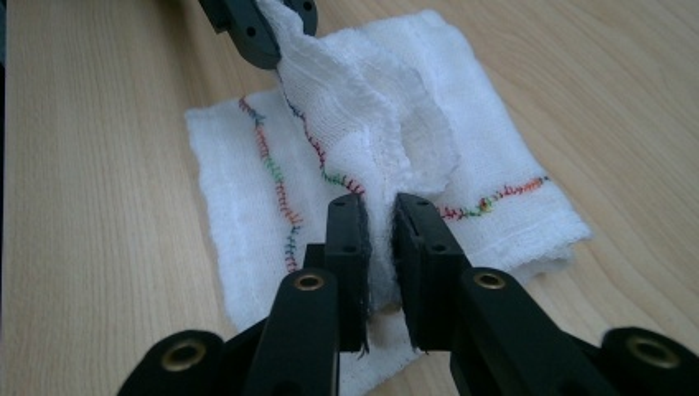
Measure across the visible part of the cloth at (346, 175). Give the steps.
Real span ~ 14.1 cm
Opposite edges: (218, 259), (489, 83)
Span in the image = sqrt((489 - 218)**2 + (259 - 83)**2) = 323 px
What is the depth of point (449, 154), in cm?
11.1
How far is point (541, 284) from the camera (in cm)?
15.0
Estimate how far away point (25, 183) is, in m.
0.16
